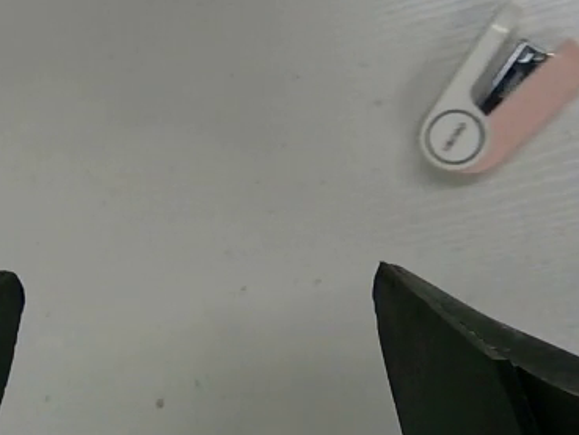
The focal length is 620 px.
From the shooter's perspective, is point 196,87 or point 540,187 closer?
point 540,187

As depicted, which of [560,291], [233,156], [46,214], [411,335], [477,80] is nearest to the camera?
[411,335]

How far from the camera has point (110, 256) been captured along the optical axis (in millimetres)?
317

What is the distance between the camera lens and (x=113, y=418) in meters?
0.326

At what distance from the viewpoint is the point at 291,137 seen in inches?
11.33

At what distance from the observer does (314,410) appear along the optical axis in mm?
299

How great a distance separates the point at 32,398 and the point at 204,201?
6.12 inches

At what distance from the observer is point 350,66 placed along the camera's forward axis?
0.279 meters

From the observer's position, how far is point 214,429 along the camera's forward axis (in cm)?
31.3

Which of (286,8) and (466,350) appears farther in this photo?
(286,8)

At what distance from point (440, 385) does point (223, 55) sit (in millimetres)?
218

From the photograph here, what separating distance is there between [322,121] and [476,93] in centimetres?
6.8

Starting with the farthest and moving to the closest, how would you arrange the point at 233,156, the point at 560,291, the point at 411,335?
the point at 233,156 > the point at 560,291 > the point at 411,335

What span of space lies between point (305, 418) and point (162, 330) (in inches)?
3.25

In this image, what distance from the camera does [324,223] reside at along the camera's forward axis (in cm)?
28.9

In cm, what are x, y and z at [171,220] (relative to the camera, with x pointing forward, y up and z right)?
(30.7, -0.2, -5.9)

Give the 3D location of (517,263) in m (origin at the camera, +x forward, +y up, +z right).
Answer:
(0.272, -0.019, 0.094)

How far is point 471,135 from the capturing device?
0.247 meters

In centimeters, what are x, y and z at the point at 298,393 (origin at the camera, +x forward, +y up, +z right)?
(30.0, -8.4, 0.4)

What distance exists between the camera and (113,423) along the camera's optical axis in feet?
1.072

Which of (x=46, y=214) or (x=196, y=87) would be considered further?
(x=46, y=214)

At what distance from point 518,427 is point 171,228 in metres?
0.243

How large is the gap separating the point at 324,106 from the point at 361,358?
11.7 cm
